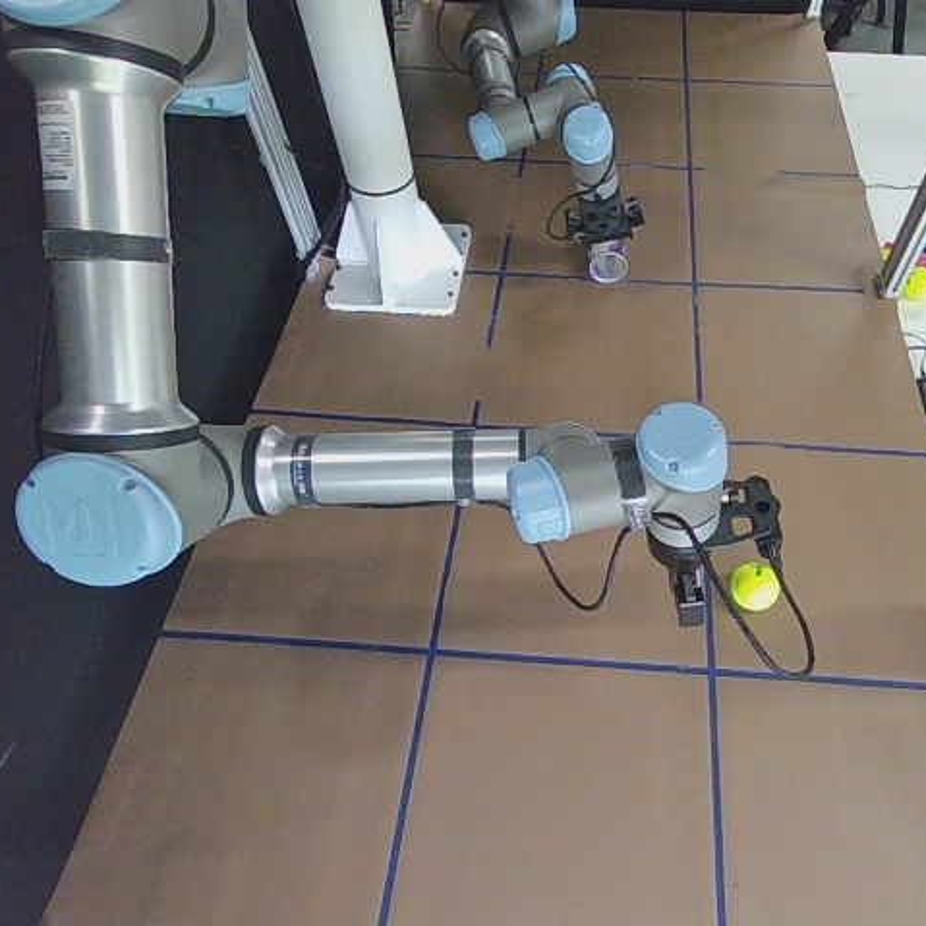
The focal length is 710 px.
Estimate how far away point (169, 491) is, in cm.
58.4
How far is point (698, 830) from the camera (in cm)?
89.1
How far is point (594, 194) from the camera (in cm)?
124.1
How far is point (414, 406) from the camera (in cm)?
127.3
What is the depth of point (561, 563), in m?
1.098
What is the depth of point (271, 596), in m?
1.069
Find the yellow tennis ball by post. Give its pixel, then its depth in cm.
(921, 281), 154.4 cm
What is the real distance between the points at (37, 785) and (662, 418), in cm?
97.6
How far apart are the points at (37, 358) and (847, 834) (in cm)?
100.7
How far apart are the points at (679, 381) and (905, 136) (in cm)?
121.6
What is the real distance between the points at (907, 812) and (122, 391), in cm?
99.1
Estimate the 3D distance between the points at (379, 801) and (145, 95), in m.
0.809
